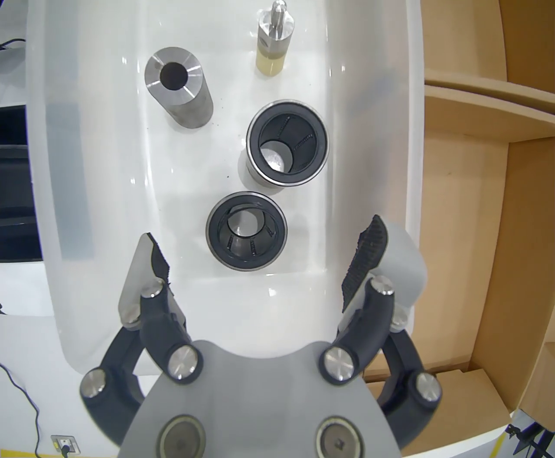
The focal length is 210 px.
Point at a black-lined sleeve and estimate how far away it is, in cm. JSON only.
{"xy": [246, 262], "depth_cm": 13.9}
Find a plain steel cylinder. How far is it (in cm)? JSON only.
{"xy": [185, 100], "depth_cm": 13.6}
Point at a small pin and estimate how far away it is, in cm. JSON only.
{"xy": [273, 39], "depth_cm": 14.0}
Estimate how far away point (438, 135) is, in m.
0.208
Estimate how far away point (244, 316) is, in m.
0.216
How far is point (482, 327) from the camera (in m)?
0.249
